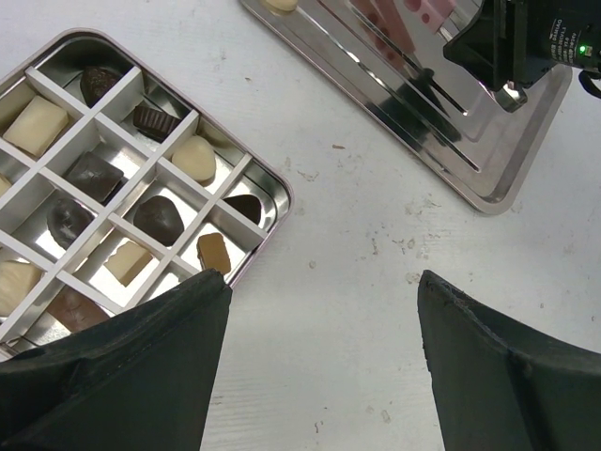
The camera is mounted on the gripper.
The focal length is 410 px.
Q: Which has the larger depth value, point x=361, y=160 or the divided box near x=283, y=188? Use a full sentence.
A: Out of point x=361, y=160 and the divided box near x=283, y=188, the one further from the camera is point x=361, y=160.
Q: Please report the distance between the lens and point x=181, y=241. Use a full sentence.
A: Seen from the camera, point x=181, y=241 lies at a depth of 26.4 cm.
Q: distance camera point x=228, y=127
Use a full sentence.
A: Point x=228, y=127 sits 34.3 cm from the camera.
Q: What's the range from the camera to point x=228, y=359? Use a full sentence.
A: Point x=228, y=359 has a depth from the camera of 31.2 cm.
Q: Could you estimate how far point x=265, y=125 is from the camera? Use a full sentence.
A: The depth of point x=265, y=125 is 35.3 cm.
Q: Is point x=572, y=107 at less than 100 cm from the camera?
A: Yep
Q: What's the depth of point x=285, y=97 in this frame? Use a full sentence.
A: Point x=285, y=97 has a depth from the camera of 36.3 cm.
